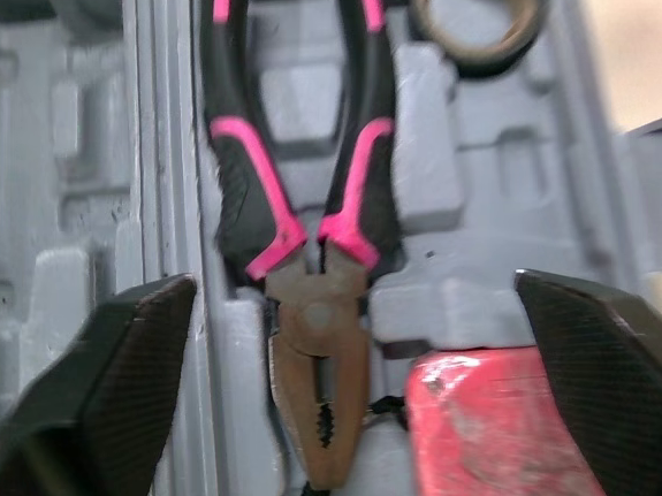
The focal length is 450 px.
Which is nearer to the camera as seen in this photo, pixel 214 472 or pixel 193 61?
pixel 214 472

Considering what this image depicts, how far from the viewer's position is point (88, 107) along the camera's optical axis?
14.2cm

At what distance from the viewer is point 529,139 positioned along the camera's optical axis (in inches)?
5.63

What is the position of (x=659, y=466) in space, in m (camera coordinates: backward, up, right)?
(-0.062, -0.030, 0.044)

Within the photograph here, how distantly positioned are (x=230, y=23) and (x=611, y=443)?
0.134 metres

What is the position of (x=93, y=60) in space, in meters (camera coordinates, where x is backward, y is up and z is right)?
(-0.146, 0.062, -0.078)

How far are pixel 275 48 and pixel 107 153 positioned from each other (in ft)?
0.210

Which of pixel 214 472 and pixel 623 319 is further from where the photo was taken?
pixel 214 472

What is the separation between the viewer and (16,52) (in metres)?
0.149

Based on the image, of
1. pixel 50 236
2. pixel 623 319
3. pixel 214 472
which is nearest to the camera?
pixel 623 319

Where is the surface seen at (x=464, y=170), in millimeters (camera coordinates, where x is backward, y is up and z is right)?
(-141, 24, 41)

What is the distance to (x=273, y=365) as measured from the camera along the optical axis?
0.385 feet

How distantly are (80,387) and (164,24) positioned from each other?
0.387 ft

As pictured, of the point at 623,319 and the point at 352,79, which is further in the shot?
the point at 352,79

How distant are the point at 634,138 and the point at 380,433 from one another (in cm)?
11.0

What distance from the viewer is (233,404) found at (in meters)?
0.118

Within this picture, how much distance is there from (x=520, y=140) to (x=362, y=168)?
0.055m

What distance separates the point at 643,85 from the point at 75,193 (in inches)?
7.62

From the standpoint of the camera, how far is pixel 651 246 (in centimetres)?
12.3

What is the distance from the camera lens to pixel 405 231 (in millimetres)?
135

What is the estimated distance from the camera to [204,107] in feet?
0.434

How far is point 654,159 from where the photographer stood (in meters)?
0.125

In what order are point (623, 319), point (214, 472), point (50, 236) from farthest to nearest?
point (50, 236) > point (214, 472) > point (623, 319)
